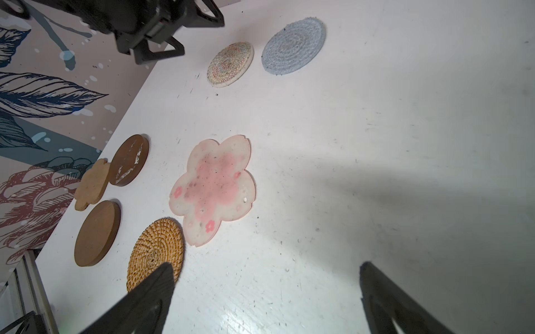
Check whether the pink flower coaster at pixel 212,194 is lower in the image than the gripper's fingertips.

No

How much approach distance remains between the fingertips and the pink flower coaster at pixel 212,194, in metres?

0.160 metres

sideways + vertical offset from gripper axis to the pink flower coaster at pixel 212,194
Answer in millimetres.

Left by 74 millimetres; down by 68 millimetres

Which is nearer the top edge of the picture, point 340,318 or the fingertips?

The fingertips

